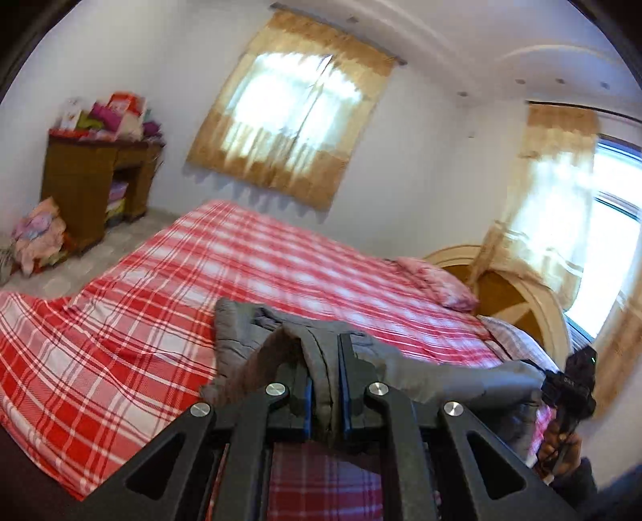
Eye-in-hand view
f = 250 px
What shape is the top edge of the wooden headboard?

The top edge of the headboard is curved like an arch.

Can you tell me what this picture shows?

It shows a bedroom with curtained windows, a wooden desk and a bed with a red and white plaid cover, where a grey padded garment lies in front of a black gripper.

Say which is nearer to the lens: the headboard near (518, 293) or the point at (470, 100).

The headboard near (518, 293).

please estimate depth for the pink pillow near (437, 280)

Roughly 1.50 metres from the viewpoint.

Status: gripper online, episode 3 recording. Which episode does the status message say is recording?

Episode 3

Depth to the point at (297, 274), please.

Roughly 0.90 metres.

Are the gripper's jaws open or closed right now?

The gripper's jaws look open.

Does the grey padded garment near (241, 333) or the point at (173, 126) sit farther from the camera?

Probably the point at (173, 126).

